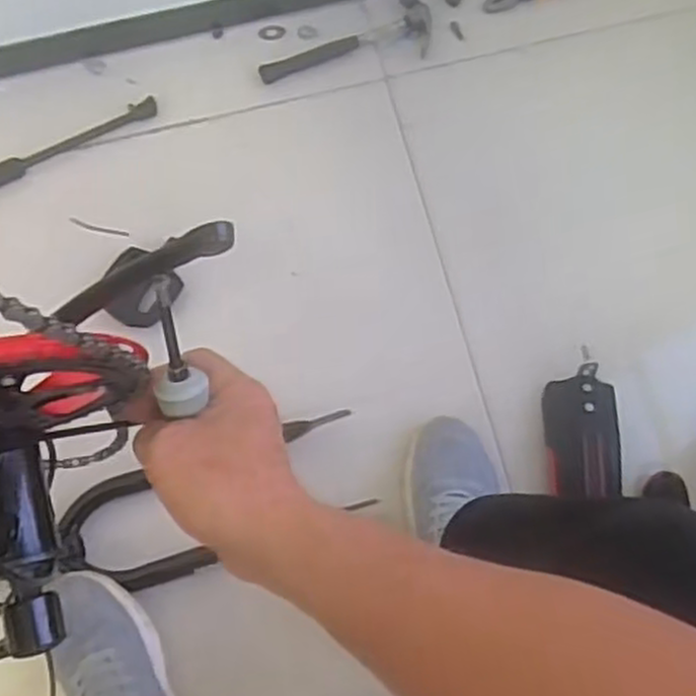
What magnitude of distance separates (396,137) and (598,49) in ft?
1.023

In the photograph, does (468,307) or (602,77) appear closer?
(468,307)

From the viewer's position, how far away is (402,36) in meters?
0.951

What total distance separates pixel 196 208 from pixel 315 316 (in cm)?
19.3

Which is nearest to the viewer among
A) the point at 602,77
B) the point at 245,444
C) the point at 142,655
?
the point at 245,444

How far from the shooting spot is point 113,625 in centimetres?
76.8

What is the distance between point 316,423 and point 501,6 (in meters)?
0.565

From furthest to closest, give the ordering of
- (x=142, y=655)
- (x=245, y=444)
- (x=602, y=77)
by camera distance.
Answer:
(x=602, y=77) → (x=142, y=655) → (x=245, y=444)

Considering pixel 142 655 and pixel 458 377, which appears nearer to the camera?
pixel 142 655

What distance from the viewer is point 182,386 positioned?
16.06 inches

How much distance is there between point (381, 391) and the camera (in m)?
0.887

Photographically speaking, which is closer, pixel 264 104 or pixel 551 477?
pixel 551 477

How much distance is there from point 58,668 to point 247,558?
1.671 feet

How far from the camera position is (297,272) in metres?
0.923

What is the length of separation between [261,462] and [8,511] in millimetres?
128

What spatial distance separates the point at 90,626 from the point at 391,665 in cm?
53.4

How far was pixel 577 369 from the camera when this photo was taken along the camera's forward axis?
849 mm

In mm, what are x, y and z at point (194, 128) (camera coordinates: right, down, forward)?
(-187, -267, 937)

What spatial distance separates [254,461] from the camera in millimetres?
384

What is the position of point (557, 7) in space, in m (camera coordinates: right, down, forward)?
(0.266, -0.432, 0.987)

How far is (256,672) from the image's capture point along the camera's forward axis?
0.805 m

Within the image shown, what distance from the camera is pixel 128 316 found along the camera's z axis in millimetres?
871

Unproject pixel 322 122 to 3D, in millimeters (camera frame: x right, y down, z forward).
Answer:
(-31, -273, 938)
